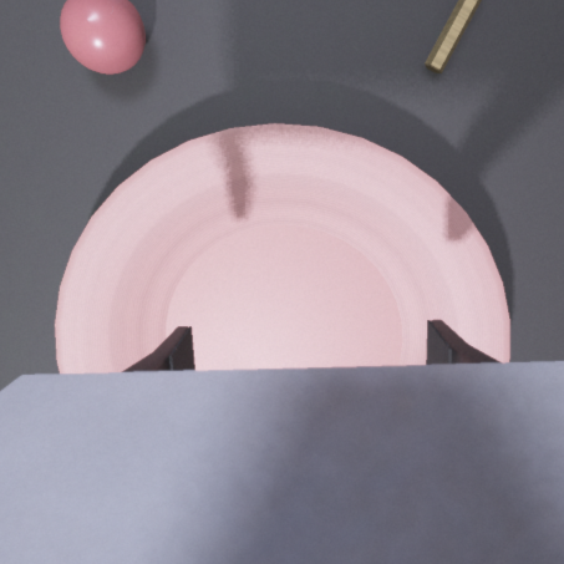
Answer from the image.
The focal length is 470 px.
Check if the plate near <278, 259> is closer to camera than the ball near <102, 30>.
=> nope
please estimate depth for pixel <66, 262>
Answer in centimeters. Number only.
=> 23.3
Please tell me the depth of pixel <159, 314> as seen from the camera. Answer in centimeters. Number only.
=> 23.2
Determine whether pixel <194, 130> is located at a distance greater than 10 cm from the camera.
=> yep
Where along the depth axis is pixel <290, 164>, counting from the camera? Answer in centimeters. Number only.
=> 19.7
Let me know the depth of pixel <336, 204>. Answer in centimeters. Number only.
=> 20.8
